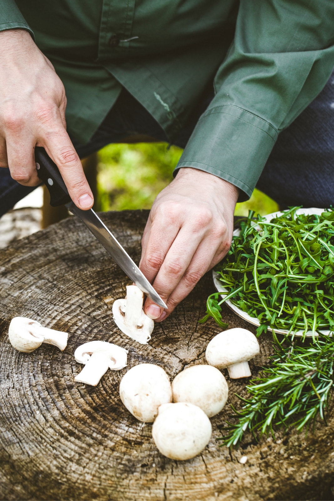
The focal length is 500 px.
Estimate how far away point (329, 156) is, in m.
0.69
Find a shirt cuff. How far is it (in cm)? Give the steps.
Location: (230, 147)
Endpoints: (188, 142), (270, 151)
Apparent size = √((270 − 188)² + (151 − 142)²) = 82 px
Real size ≈ 9.3 cm
Depth = focal length × real size ÷ apparent size = 500 × 9.3 ÷ 82 = 56.7 cm
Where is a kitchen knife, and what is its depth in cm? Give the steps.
Location: (91, 223)
Endpoints: (34, 152), (163, 307)
Apparent size = √((163 − 34)² + (307 − 152)²) = 202 px
Real size ≈ 20.6 cm
Depth = focal length × real size ÷ apparent size = 500 × 20.6 ÷ 202 = 51.0 cm
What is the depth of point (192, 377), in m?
0.43
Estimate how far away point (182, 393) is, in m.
0.43
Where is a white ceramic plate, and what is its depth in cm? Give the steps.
Location: (246, 314)
Endpoints: (249, 322), (297, 209)
Apparent size = √((297 − 249)² + (322 − 209)²) = 123 px
Real size ≈ 12.9 cm
Depth = focal length × real size ÷ apparent size = 500 × 12.9 ÷ 123 = 52.4 cm
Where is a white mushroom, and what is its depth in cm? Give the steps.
Location: (34, 335)
Endpoints: (8, 330), (66, 340)
Apparent size = √((66 − 8)² + (340 − 330)²) = 59 px
Real size ≈ 5.7 cm
Depth = focal length × real size ÷ apparent size = 500 × 5.7 ÷ 59 = 48.3 cm
